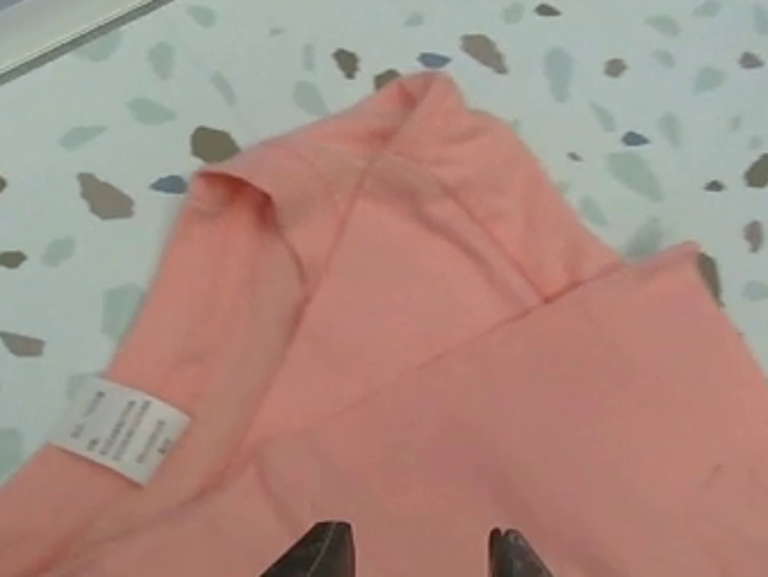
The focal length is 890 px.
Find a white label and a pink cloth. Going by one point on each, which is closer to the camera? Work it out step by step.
White label: pixel (117, 425), depth ≈ 27.4 cm
Pink cloth: pixel (399, 345), depth ≈ 30.5 cm
Comparison: 27.4 < 30.5
Answer: white label
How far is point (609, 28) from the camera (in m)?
0.361
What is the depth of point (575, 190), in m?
0.340
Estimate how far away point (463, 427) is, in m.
0.305
